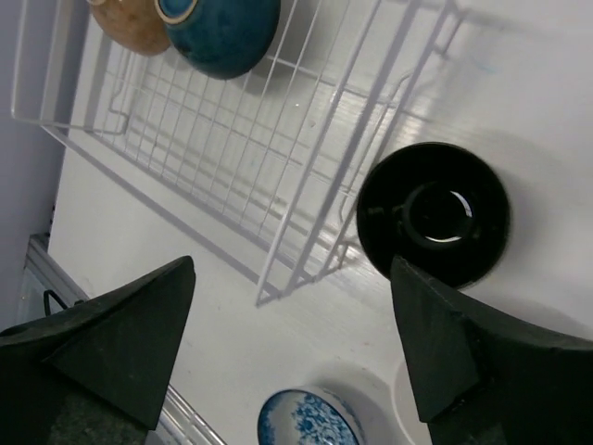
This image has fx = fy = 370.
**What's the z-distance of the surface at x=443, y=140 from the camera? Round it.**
Approximately 31 cm.

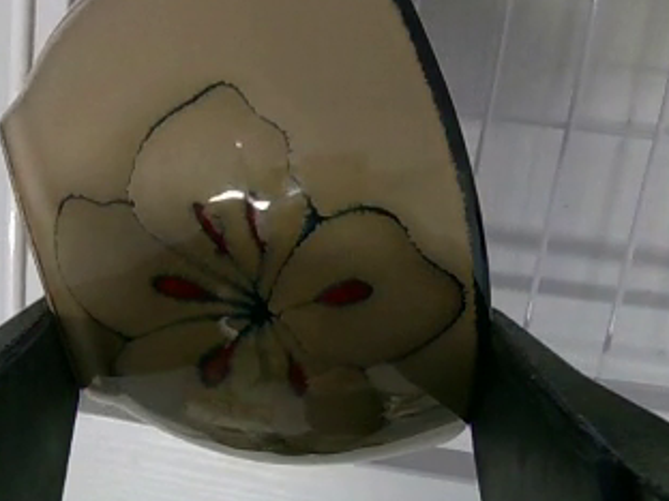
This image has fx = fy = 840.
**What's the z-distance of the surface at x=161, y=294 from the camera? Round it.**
Approximately 12 cm.

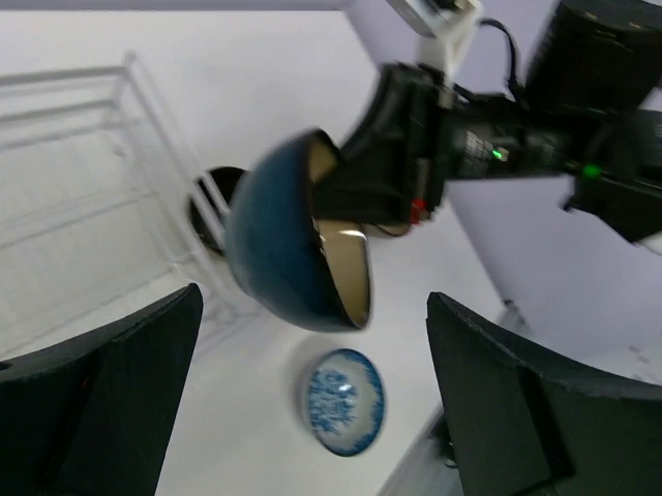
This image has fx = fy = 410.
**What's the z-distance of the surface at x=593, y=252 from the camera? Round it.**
Approximately 74 cm.

